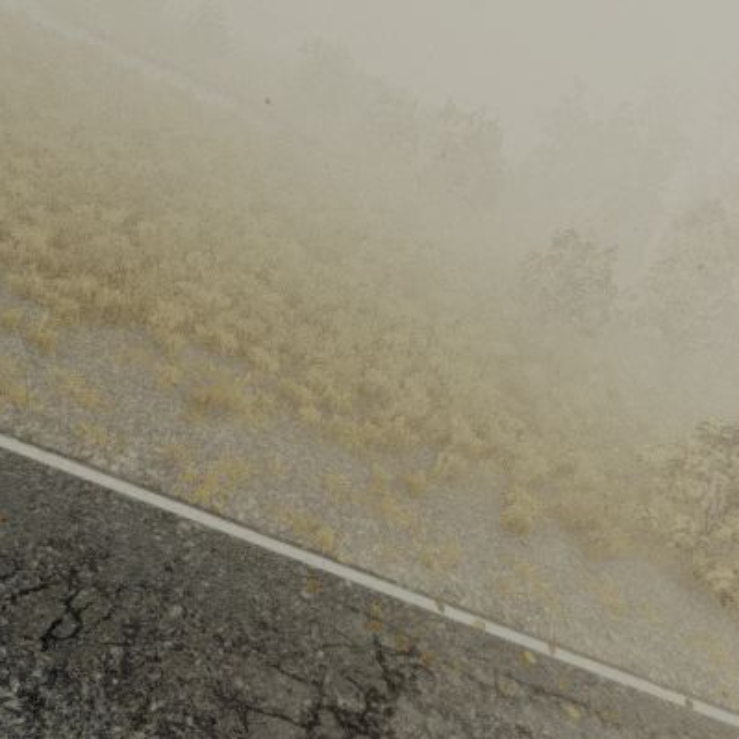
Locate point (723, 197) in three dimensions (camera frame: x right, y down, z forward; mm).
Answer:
(13531, -6682, 25337)

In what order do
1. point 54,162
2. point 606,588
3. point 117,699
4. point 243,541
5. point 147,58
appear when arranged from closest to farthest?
point 117,699, point 243,541, point 606,588, point 54,162, point 147,58

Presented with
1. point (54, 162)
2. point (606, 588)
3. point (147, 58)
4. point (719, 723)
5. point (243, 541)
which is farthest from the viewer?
point (147, 58)

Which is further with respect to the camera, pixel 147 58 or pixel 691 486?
pixel 147 58

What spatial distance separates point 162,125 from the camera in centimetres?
1667

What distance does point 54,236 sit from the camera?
30.8 ft

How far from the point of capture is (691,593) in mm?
9451

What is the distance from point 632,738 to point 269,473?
4.73 metres

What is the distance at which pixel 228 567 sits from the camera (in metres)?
5.69

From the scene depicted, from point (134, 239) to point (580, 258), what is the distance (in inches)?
452

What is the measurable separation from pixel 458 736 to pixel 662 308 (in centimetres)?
1550

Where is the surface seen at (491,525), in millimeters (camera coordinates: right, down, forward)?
(1664, 2195, 8589)

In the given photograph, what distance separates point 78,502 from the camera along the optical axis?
5.47m

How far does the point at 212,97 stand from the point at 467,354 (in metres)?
18.8

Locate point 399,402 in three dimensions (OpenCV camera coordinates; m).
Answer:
(0.43, 0.56, 9.94)

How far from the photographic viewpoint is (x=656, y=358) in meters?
18.5

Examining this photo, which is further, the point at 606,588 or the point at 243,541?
the point at 606,588

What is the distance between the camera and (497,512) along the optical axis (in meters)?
8.91

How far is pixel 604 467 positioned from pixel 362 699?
24.4 ft

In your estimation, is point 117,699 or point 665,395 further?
point 665,395

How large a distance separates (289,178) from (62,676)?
16.1m

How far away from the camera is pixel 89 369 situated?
7.38 m

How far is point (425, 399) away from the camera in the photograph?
10.2m
